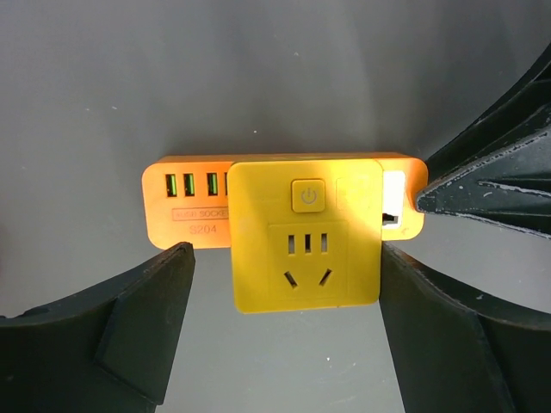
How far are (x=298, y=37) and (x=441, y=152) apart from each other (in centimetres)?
10.7

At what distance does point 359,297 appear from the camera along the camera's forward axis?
13.9cm

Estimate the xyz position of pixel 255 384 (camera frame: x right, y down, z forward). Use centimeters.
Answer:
(-1.9, 13.3, 25.2)

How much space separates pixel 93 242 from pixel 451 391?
0.691 ft

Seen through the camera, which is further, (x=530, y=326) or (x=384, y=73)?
(x=384, y=73)

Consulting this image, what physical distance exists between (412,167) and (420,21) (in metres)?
0.09

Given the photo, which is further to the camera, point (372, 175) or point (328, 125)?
point (328, 125)

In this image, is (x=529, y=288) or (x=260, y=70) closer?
(x=260, y=70)

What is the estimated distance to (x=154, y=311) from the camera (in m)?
0.11

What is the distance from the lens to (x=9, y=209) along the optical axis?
0.20 meters

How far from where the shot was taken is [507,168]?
0.15 m

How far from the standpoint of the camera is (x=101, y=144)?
20.0 centimetres

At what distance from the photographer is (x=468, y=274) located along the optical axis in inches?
9.60

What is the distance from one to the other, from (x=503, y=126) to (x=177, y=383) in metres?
0.27

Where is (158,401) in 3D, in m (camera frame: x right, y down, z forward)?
(-0.040, 0.064, 0.110)

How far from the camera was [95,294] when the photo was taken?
88mm

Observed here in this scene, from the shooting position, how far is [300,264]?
0.13 m
